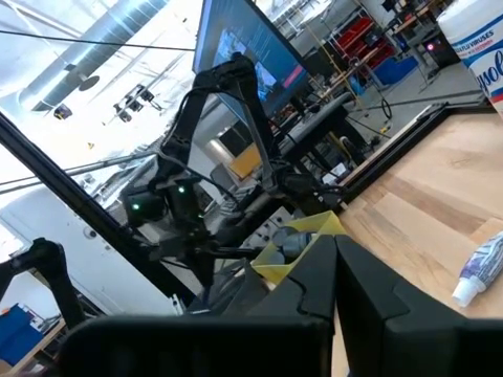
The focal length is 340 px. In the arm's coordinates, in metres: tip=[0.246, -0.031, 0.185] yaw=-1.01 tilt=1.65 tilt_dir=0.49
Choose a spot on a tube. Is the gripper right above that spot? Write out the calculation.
Tube: pixel (484, 266)
Where the gripper would land: below the image
Gap right in the image ≈ 0.055 m
Gap up in the image ≈ 0.191 m
Image right, in the arm's axes = (cos(yaw), sin(yaw)) = (cos(-1.01), sin(-1.01)) = (0.532, -0.847)
Image up, in the arm's axes = (-sin(yaw), cos(yaw)) = (0.847, 0.532)
Move = gap right × image right + gap up × image up = 0.055 × (0.532, -0.847) + 0.191 × (0.847, 0.532) = (0.191, 0.055) m
Target = tip + move = (0.246, -0.031) + (0.191, 0.055) = (0.437, 0.024) m
Distance to move = √(0.191² + 0.055²) = 0.199 m
Lined up (within 0.02 m)? 0.199 ≥ 0.02, so no
